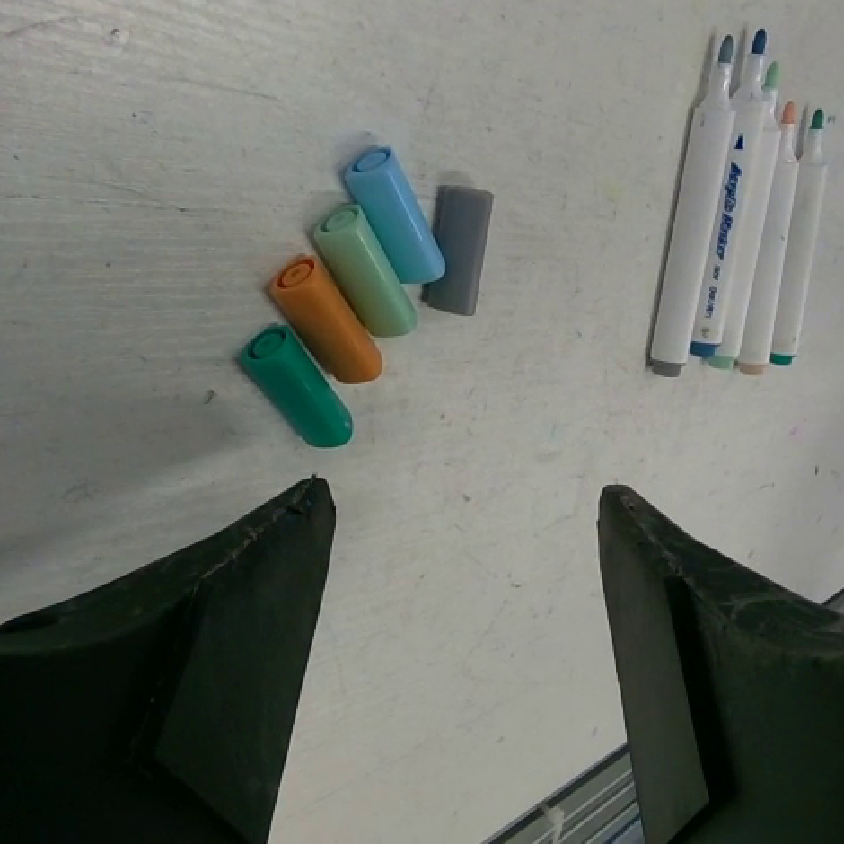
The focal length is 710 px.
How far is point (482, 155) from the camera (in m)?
0.176
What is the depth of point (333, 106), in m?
0.145
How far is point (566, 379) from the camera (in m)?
0.236
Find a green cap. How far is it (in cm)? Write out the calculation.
Pixel: (275, 358)
Edges: (256, 335), (338, 444)
Size in pixels = √((338 - 256)² + (444 - 335)²) = 136 px
Physical size ≈ 3.1 cm
Distance from the camera = focal length · physical size / size in pixels = 710 · 3.1 / 136 = 16.2 cm
